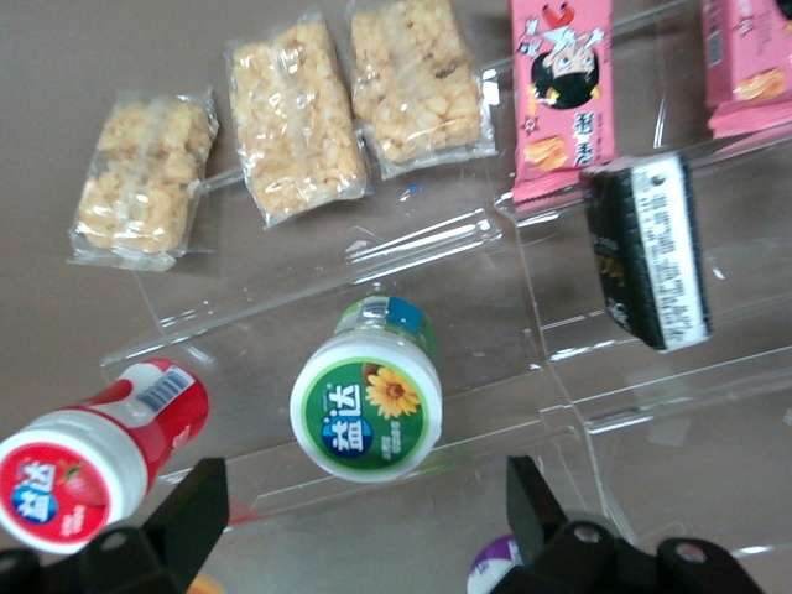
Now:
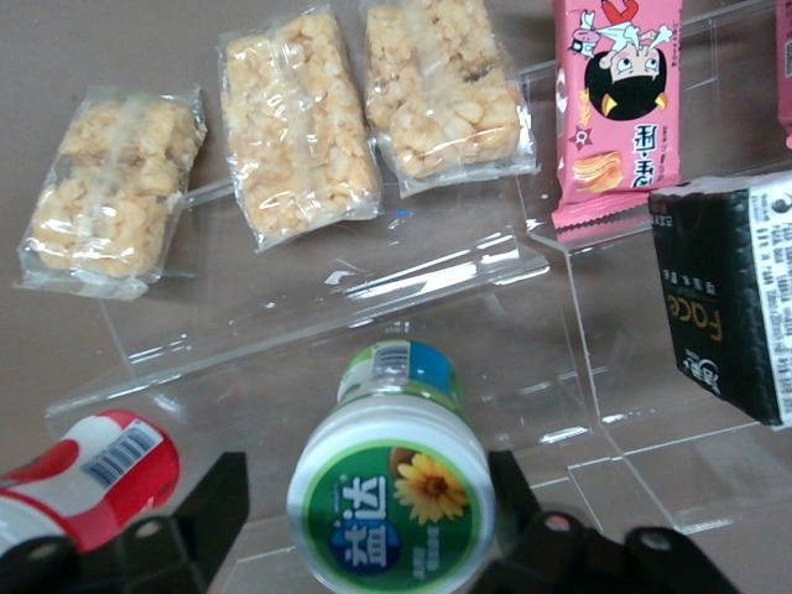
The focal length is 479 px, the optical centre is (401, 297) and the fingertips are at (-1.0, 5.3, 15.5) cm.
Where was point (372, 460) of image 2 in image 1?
[349, 372]
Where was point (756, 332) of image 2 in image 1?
[644, 278]
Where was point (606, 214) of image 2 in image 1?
[556, 189]
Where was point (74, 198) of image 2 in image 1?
[112, 188]
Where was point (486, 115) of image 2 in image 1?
[451, 108]
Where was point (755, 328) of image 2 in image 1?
[643, 275]
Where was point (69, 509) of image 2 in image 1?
[131, 423]
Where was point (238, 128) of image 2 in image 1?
[245, 123]
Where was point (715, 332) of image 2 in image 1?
[620, 280]
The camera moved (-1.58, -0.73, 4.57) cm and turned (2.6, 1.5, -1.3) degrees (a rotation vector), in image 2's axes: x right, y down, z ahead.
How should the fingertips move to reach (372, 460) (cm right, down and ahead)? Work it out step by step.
Same point in image 1: (349, 372)
Lens distortion: small
Without the rotation = (349, 372) rotated by (-2.6, -1.5, 1.3) degrees = (334, 393)
Parallax in y = 393 - 460 = -67 px
Pixels from centre = 393 - 297 = 96 px
Depth = (focal length × move down - pixels from centre × move ahead) / parallax = (479 × (-0.73) - 96 × 4.57) / (-67) = (-349.67 - 438.72) / (-67) = -788.39 / (-67) = 11.8 cm
Right of the camera = (x - centre x) × depth / focal length = (372 - 401) × 11.8 / 479 = -0.7 cm
Down from the camera = (y - centre y) × depth / focal length = (460 - 297) × 11.8 / 479 = 4.0 cm
Offset = (right, down, depth) - fingertips = (-0.7, 4.0, 11.8) - (-1.0, 5.3, 15.5) = (0.3, -1.3, -3.7) cm
Between the fingers? maybe
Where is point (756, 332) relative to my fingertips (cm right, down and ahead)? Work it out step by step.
Same point in image 1: (644, 278)
Lens distortion: small
Without the rotation = (644, 278) rotated by (-2.6, -1.5, 1.3) degrees = (628, 305)
Parallax in x = 628 - 756 = -128 px
Pixels from centre = 628 - 401 = 227 px
Depth = (focal length × move right - pixels from centre × move ahead) / parallax = (479 × (-1.58) - 227 × 4.57) / (-128) = (-756.82 - 1037.39) / (-128) = -1794.21 / (-128) = 14.0 cm
Right of the camera ≈ 10.5 cm
Down from the camera ≈ 1.0 cm
Offset = (right, down, depth) - fingertips = (10.5, 1.0, 14.0) - (-1.0, 5.3, 15.5) = (11.5, -4.3, -1.5) cm
Between the fingers? no
